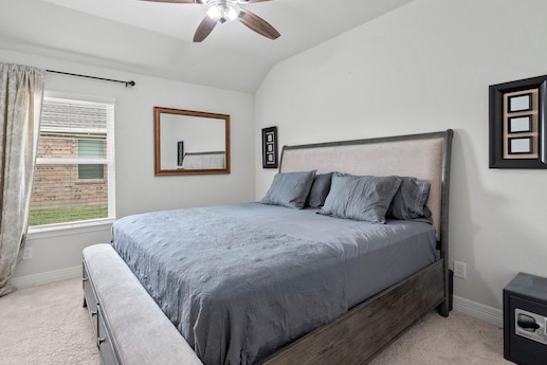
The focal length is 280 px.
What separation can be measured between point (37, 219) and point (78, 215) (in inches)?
15.5

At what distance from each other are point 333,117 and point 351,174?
788 mm

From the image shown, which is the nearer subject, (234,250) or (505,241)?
(234,250)

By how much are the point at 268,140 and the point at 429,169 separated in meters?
2.40

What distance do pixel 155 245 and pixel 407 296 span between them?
173 cm

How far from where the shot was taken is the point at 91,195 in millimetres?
3201

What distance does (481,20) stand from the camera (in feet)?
7.70

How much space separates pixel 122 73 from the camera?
10.6 feet

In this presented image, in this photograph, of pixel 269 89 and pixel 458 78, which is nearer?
pixel 458 78

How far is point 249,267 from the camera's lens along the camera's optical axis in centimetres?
129

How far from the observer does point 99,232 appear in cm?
318

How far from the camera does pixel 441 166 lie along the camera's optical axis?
8.30 feet

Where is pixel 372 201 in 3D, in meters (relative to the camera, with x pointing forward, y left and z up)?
(2.37, -0.80, -0.15)

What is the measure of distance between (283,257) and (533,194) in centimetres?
201

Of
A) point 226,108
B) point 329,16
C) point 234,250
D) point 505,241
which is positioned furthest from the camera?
point 226,108

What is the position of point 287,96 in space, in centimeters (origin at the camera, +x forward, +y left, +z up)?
(403, -18, 127)

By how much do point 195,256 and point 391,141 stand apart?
2287 millimetres

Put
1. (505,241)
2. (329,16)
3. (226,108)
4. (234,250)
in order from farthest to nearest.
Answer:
(226,108)
(329,16)
(505,241)
(234,250)

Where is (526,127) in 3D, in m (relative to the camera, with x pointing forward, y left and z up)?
(2.18, -1.82, 0.41)

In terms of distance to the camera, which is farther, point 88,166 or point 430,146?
point 88,166

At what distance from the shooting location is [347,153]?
10.5ft

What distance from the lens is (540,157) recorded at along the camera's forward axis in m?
2.12

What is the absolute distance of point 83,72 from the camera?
2.96 metres
